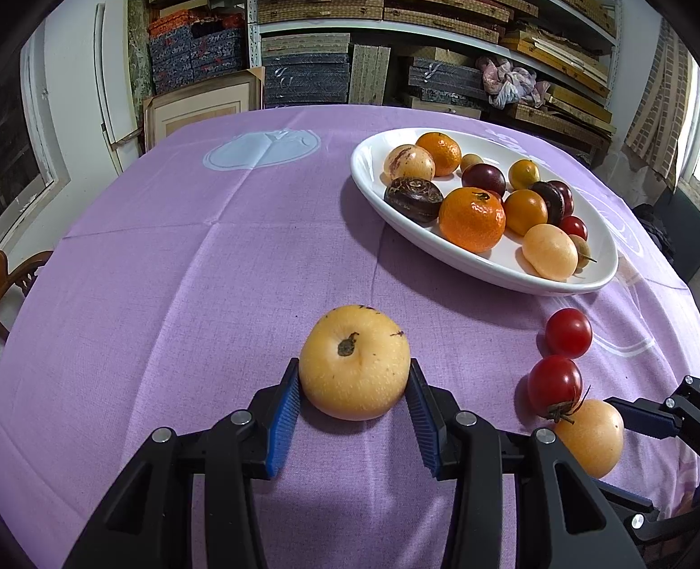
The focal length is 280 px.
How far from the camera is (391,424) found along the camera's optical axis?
11.1 centimetres

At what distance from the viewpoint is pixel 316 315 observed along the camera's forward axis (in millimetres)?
150

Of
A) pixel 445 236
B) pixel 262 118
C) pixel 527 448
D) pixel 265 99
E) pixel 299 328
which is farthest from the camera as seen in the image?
pixel 265 99

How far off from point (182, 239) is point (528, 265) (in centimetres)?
26.6

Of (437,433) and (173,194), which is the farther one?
(173,194)

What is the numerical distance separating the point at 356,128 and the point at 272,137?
5.05 inches

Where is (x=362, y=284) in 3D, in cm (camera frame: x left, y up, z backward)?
(-0.7, 0.0, -16.5)

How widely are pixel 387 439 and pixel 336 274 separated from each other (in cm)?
10.1

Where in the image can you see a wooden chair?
[16, 277]

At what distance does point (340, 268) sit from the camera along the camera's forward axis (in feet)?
0.572

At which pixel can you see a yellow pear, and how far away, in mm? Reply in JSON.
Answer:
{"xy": [354, 363], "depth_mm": 97}

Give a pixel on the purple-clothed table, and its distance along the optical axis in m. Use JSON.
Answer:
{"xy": [196, 277], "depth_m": 0.166}

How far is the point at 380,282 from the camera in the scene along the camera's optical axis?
16.8 centimetres

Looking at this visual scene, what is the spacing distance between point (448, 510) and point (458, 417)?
5.5 cm

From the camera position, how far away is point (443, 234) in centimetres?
18.4

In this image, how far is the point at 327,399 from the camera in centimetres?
9.6

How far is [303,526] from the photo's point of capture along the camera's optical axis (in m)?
0.079

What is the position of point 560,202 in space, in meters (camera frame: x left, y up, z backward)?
(-0.172, 0.070, -0.172)

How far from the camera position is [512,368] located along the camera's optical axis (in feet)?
0.422

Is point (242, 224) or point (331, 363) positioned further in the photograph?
point (242, 224)
